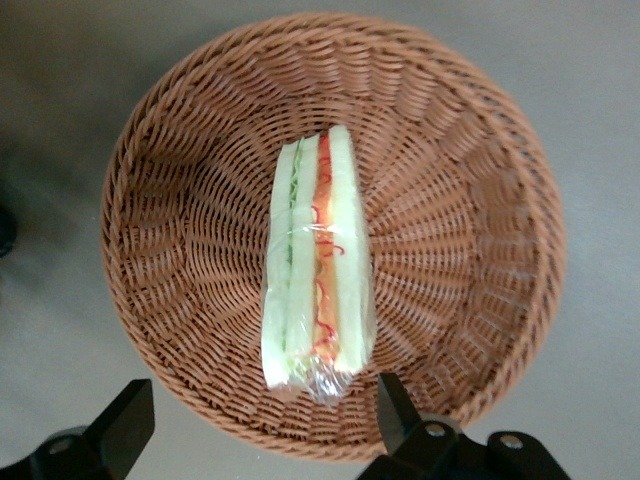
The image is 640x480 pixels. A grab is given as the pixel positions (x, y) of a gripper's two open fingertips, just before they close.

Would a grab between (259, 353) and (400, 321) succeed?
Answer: Yes

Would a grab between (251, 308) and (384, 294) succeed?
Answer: Yes

